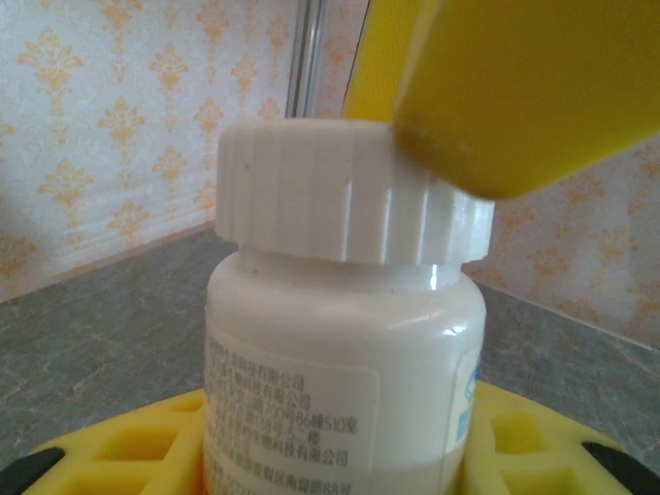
In the wrist camera image, which vertical direction is the white bottle from the ribbed white cap @ [312, 188]? Reply with down or up. down
Is the ribbed white cap @ [312, 188] too wide relative to a 1.5in gripper opening? no
